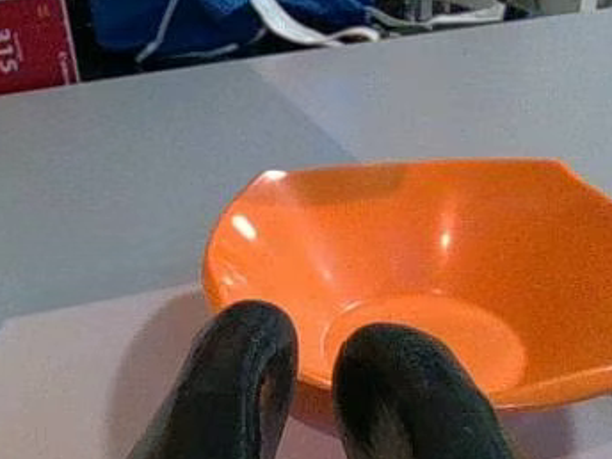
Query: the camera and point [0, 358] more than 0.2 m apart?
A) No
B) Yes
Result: B
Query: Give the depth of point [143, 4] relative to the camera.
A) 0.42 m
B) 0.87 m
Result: B
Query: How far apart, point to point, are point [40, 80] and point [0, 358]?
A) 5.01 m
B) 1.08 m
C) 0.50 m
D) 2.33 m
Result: C
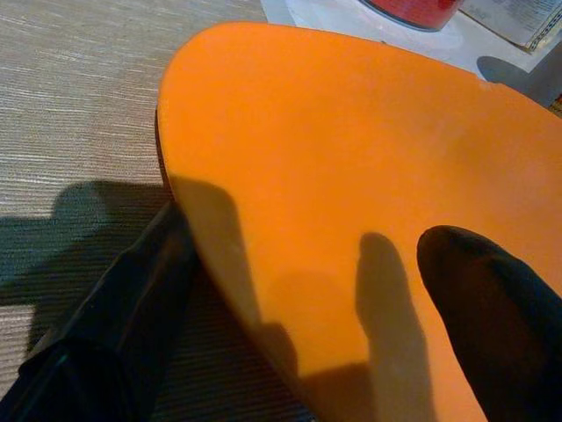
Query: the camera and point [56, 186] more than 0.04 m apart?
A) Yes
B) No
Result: A
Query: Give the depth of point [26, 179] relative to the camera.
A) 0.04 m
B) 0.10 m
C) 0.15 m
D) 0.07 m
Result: B
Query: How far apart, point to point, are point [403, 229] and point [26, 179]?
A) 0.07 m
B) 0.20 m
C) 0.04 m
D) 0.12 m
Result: D
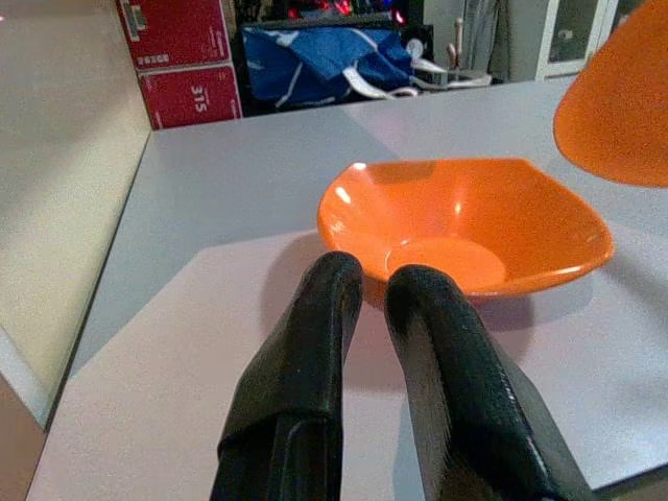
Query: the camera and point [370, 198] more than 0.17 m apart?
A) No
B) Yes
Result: B
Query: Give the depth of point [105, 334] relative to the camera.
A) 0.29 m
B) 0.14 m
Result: A
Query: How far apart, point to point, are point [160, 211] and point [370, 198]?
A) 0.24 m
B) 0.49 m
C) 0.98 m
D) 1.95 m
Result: A
